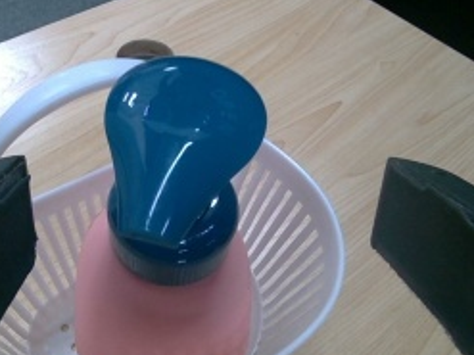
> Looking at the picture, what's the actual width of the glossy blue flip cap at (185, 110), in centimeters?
About 2.7 centimeters, judging by the image.
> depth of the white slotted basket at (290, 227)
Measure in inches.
Depth: 7.3 inches.
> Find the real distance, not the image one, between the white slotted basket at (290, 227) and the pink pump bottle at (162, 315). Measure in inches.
That's roughly 3.3 inches.
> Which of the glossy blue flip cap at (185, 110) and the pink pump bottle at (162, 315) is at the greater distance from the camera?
The more distant is the pink pump bottle.
